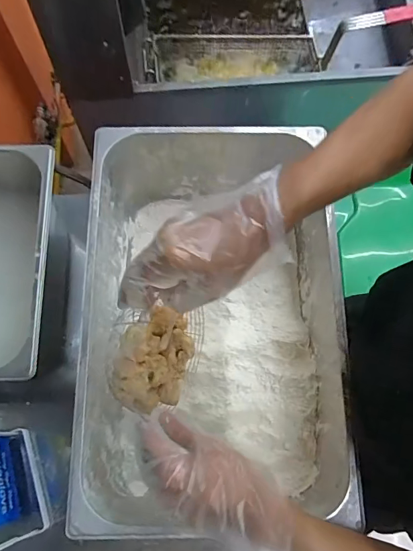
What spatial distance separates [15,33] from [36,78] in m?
0.12

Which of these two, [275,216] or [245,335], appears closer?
[275,216]

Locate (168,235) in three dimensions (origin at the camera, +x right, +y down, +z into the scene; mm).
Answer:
(-32, -29, 352)

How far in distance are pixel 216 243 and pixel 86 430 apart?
26.3cm

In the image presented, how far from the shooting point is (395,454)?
1.163ft

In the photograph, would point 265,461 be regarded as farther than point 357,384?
Yes

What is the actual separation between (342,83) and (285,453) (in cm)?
65.8

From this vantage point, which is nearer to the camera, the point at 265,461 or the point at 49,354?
the point at 265,461

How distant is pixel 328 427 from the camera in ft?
1.52

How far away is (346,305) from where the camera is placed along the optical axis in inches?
17.62

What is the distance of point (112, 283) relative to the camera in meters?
0.55

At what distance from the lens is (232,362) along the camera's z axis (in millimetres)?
549

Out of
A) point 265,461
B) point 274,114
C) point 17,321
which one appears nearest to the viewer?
point 265,461

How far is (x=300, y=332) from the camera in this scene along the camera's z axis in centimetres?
55.6

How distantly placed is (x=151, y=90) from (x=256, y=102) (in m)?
0.20

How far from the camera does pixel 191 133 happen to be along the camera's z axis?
0.57 m

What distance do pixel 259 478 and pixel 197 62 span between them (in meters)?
0.82

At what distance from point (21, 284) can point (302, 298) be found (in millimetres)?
510

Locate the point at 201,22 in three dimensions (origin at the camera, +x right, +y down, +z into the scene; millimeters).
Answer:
(-6, -526, 950)

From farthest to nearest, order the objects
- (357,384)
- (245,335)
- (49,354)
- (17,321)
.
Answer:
(17,321) → (49,354) → (245,335) → (357,384)

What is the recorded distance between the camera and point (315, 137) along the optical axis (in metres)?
0.56

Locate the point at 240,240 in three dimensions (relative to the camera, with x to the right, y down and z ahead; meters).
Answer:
(0.032, -0.025, 0.352)

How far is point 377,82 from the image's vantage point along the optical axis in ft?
2.49
